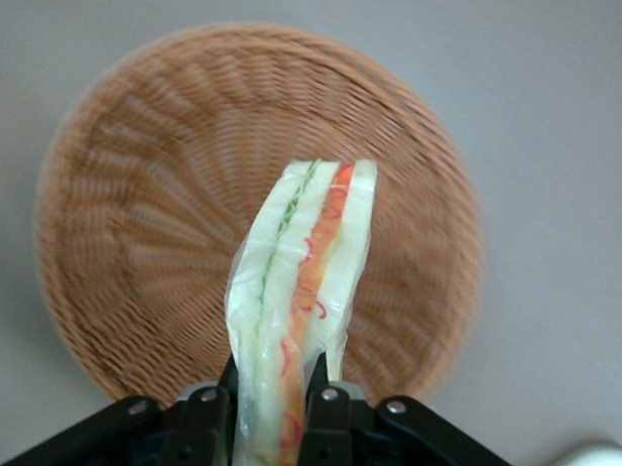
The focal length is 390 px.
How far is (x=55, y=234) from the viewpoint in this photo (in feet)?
0.869

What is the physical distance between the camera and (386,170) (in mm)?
275

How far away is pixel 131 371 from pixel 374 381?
18.0cm

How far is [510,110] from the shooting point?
0.902 feet

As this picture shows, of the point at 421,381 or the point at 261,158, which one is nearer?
the point at 421,381

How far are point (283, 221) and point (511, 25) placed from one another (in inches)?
8.94

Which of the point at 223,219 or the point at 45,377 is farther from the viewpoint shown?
the point at 45,377

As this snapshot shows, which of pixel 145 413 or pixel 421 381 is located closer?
pixel 145 413

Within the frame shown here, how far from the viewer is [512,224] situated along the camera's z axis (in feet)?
0.952

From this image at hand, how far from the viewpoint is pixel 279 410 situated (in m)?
0.125

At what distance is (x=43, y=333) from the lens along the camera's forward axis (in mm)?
341

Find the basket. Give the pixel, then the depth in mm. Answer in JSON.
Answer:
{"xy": [137, 214], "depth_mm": 299}

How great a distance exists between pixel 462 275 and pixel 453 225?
0.032 meters

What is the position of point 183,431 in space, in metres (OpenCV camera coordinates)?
(-0.031, 0.048, 0.093)

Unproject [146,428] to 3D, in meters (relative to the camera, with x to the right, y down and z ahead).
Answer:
(-0.045, 0.053, 0.105)

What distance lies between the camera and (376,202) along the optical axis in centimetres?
28.5

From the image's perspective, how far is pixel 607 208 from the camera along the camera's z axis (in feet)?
0.927

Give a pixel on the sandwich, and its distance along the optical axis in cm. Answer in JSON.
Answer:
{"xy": [307, 264], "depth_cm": 14.6}

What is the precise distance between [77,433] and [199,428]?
3.1cm
